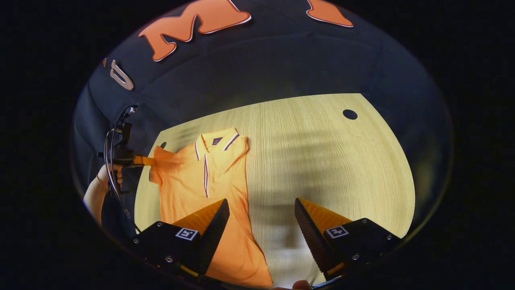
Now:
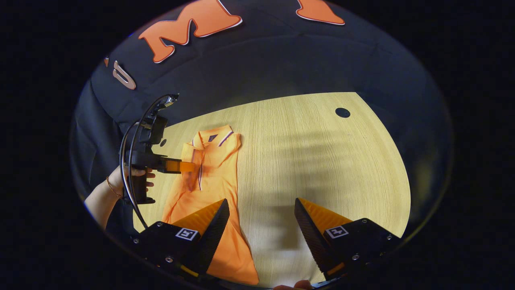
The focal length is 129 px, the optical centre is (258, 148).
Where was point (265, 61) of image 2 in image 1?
[272, 60]
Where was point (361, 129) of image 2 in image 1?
[368, 131]
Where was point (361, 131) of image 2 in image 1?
[368, 134]
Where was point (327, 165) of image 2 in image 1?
[338, 168]
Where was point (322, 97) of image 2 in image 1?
[328, 98]
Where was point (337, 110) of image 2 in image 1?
[344, 112]
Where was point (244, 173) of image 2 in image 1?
[254, 179]
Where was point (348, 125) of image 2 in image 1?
[356, 127]
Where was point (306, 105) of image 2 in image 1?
[313, 106]
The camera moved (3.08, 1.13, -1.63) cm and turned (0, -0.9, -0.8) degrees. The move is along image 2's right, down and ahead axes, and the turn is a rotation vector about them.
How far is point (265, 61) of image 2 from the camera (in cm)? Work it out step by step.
Same point in image 1: (272, 60)
Lens distortion: too large to triangulate
Depth ≈ 32.7 cm
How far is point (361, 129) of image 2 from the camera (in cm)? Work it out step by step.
Same point in image 1: (368, 131)
Lens distortion: too large to triangulate
Depth ≈ 29.8 cm
